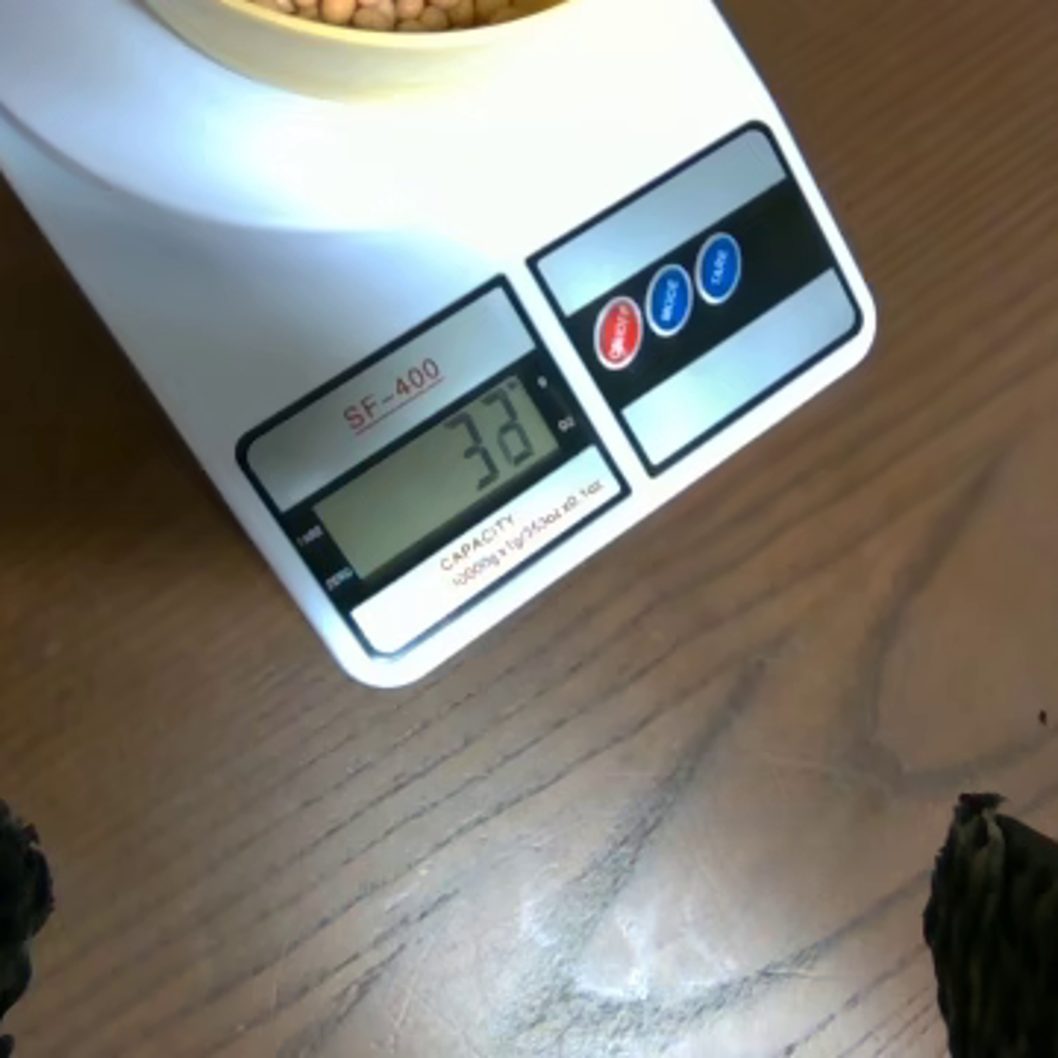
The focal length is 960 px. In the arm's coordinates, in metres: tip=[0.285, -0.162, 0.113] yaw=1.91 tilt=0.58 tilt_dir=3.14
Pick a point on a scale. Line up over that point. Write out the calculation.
Scale: at (477, 298)
Where the gripper would land: (376, 729)
Error right in the picture ≈ 0.017 m
Error up in the picture ≈ 0.090 m
Picture right, in the arm's axes = (cos(yaw), sin(yaw)) = (cos(1.91), sin(1.91)) = (-0.333, 0.943)
Picture up, in the arm's axes = (-sin(yaw), cos(yaw)) = (-0.943, -0.333)
Move = error right × picture right + error up × picture up = 0.017 × (-0.333, 0.943) + 0.090 × (-0.943, -0.333) = (-0.091, -0.014) m
New position = tip + move = (0.285, -0.162) + (-0.091, -0.014) = (0.194, -0.176) m
Distance to move = √((-0.091)² + (-0.014)²) = 0.092 m
Lined up already (within 0.02 m)? 0.092 ≥ 0.02, so no
